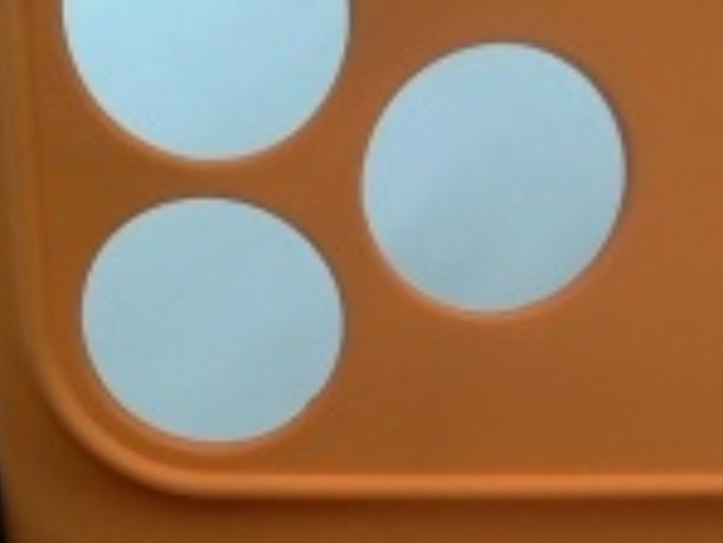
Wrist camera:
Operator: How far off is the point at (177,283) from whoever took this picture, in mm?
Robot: 290
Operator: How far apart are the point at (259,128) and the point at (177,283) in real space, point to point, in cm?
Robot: 7.2
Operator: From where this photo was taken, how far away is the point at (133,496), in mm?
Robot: 74
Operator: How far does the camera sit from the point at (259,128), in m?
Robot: 0.340
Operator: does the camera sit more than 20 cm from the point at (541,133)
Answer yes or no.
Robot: yes
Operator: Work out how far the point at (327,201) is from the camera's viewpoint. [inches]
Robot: 2.8
